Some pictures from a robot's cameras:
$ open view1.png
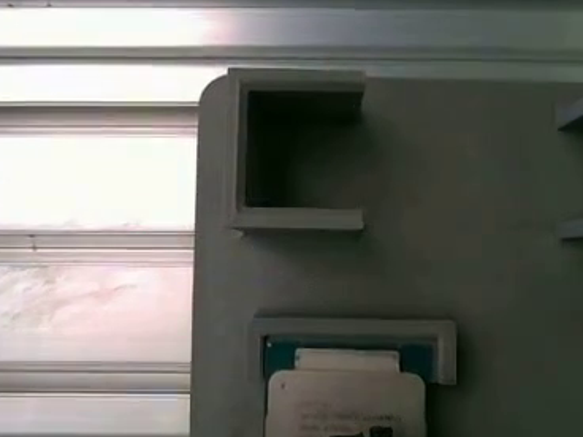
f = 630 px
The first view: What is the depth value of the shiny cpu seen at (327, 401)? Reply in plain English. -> It's roughly 169 millimeters from the lens.
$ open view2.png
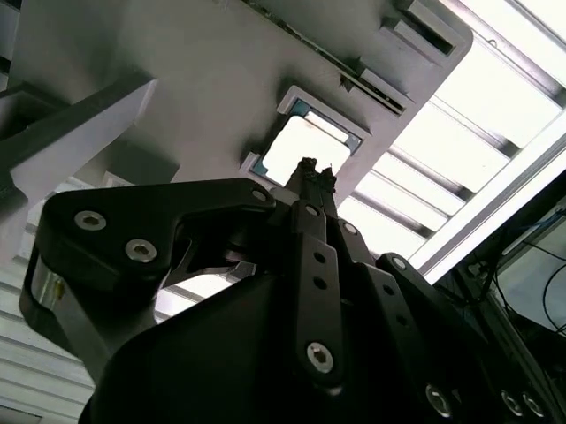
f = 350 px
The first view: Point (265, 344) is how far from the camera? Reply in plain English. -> Looks like 175 millimeters.
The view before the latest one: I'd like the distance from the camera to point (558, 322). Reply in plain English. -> That's 182 millimeters.
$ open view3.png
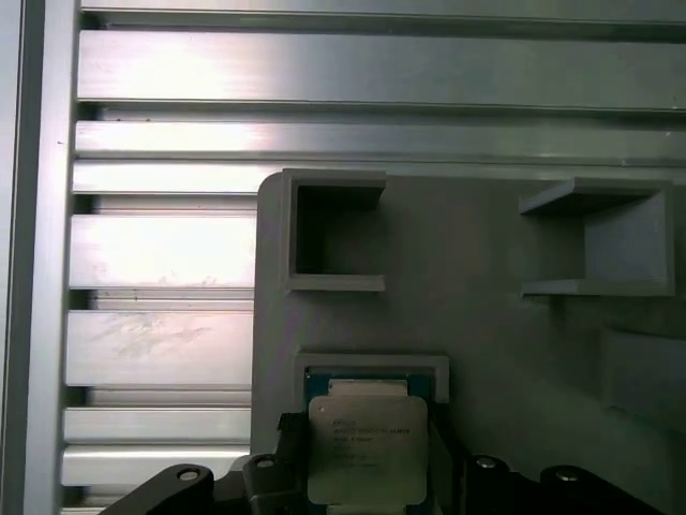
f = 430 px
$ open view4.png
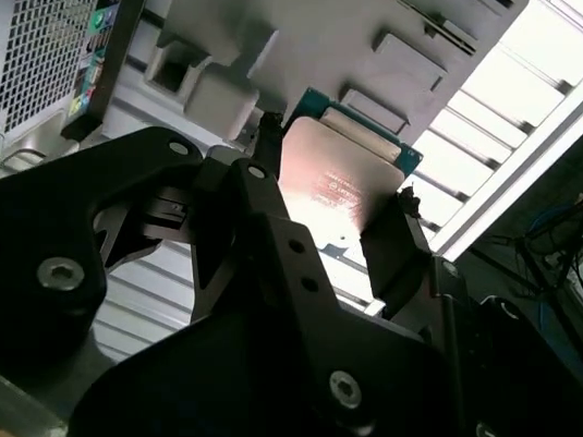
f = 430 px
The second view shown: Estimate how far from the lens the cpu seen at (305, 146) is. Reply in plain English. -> Around 210 millimeters.
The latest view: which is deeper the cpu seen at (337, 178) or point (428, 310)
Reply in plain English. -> the cpu seen at (337, 178)
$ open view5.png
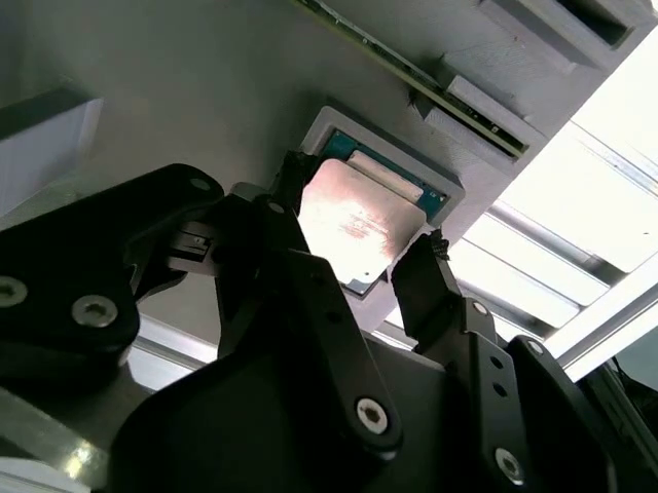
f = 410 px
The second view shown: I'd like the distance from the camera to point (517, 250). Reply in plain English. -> 1148 millimeters or so.
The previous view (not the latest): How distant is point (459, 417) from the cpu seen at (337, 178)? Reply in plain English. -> Around 94 millimeters, point to point.
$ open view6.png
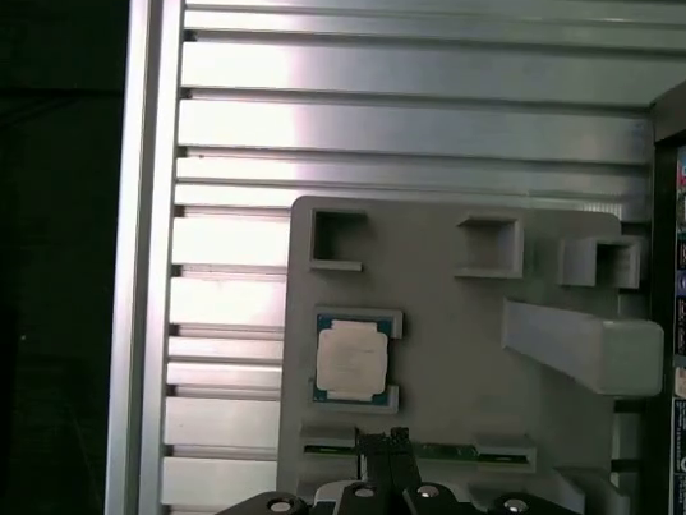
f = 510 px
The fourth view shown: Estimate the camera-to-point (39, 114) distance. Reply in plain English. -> Close to 273 millimeters.
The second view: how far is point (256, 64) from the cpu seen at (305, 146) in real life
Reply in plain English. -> I get 54 millimeters.
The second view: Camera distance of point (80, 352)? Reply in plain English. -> It's roughly 71 millimeters from the lens.
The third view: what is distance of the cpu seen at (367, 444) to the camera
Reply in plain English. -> I'd estimate 149 millimeters.
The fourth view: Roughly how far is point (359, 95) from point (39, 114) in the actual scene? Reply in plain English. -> Best guess: 221 millimeters.
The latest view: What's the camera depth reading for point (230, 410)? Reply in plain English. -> Around 337 millimeters.
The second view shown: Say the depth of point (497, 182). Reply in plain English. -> 243 millimeters, roughly.
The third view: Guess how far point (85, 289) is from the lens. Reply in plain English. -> Around 176 millimeters.
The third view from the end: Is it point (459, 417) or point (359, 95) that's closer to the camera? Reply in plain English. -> point (459, 417)
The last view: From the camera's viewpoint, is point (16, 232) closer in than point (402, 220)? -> No.
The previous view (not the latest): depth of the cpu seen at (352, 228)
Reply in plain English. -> 146 millimeters, roughly.
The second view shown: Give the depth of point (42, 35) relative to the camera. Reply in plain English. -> It's about 194 millimeters away.
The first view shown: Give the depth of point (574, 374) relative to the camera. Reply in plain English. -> Approximately 181 millimeters.
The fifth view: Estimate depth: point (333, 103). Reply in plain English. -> It's 138 millimeters away.
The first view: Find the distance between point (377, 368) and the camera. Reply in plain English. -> Roughly 170 millimeters from the viewpoint.
